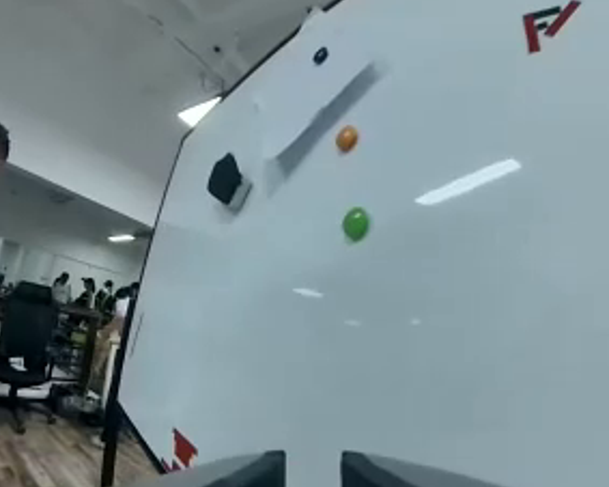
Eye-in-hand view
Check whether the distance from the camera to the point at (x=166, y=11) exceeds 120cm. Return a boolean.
true
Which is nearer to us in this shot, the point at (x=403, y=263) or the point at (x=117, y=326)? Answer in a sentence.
Comparing the point at (x=403, y=263) and the point at (x=117, y=326), the smaller distance from the camera belongs to the point at (x=403, y=263).
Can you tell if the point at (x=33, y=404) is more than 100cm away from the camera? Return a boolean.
true
